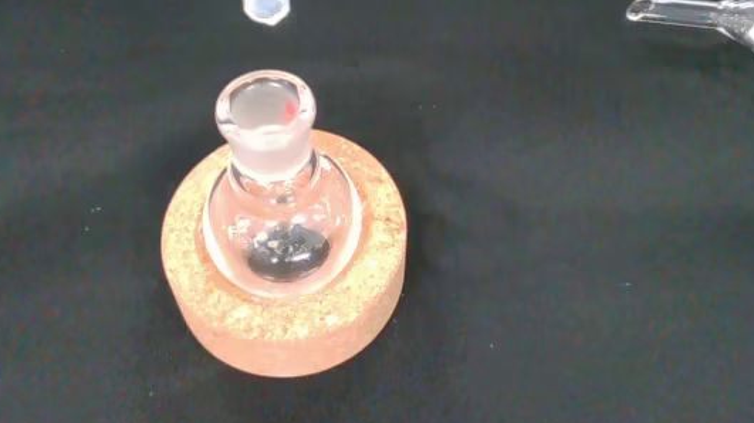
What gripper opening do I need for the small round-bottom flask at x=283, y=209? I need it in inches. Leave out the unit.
1.7
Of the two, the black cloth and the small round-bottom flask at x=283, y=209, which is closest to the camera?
small round-bottom flask
